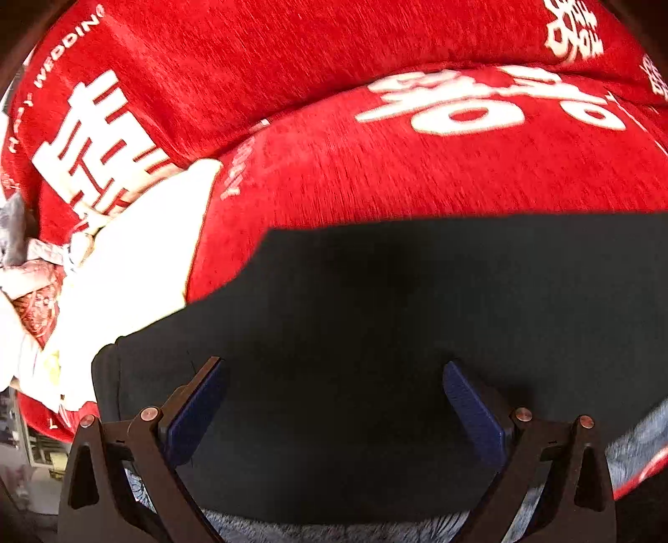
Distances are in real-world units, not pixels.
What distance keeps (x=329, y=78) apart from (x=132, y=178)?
33.0cm

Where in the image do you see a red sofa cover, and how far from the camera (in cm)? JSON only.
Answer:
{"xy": [418, 188], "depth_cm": 16.6}

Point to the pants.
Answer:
(397, 334)

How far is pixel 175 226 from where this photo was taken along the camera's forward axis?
0.282 metres

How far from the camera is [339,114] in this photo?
0.249m

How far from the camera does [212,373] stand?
3.91 inches

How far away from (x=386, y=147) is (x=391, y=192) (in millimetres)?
56

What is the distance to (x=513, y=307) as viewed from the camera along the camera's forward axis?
11.6cm

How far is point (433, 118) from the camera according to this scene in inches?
7.62

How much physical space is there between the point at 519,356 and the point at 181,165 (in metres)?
0.439

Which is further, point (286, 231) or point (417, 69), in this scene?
point (417, 69)

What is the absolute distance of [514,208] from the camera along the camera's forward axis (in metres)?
0.133

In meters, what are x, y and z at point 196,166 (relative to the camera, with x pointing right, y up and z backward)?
(-0.211, 0.176, -0.317)

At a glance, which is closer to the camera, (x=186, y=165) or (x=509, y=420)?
(x=509, y=420)

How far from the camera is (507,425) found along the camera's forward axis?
6.1cm

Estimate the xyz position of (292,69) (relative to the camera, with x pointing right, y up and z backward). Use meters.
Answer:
(-0.049, 0.240, -0.212)

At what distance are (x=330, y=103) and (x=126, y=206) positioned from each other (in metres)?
0.382

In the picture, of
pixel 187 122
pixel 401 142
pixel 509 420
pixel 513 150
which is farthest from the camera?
pixel 187 122

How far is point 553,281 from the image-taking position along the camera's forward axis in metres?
0.110
